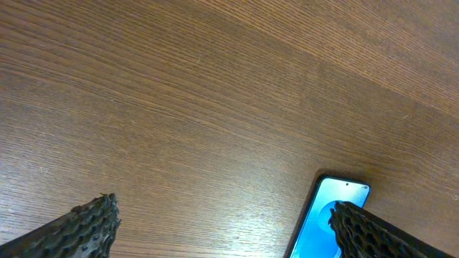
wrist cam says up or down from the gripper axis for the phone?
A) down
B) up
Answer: A
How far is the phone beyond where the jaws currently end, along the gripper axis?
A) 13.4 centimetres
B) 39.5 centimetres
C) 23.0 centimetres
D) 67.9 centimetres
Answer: A
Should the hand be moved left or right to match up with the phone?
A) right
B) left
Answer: A
